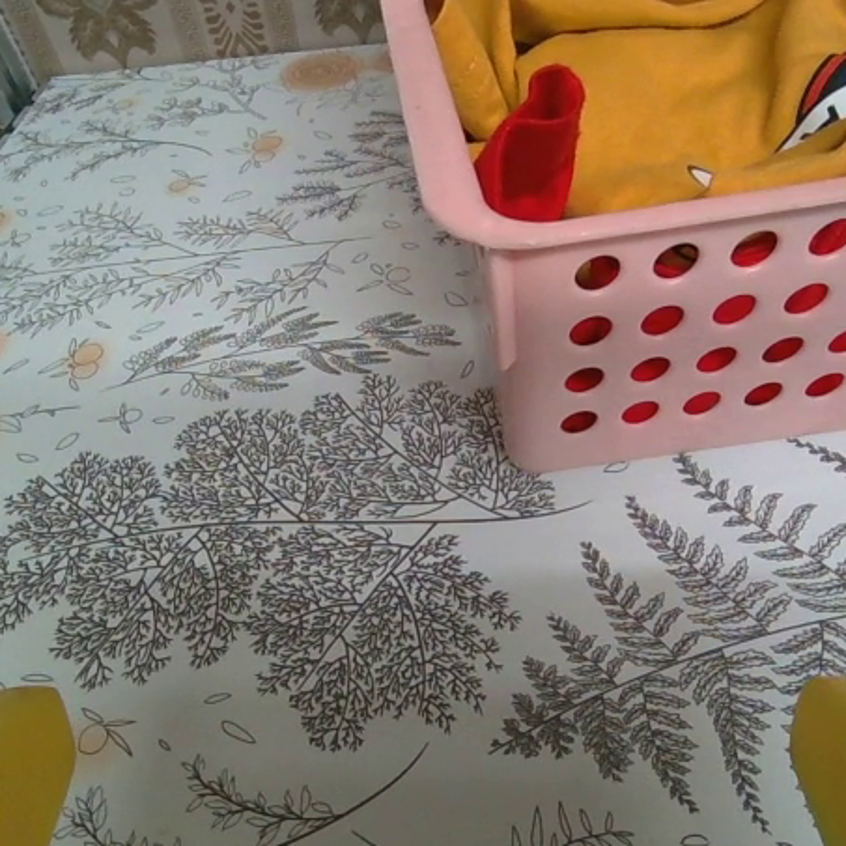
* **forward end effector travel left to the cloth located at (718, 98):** 139 millimeters
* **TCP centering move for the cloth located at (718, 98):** Right: 76 millimeters, then up: 72 millimeters
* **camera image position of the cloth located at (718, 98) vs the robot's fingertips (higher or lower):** Higher
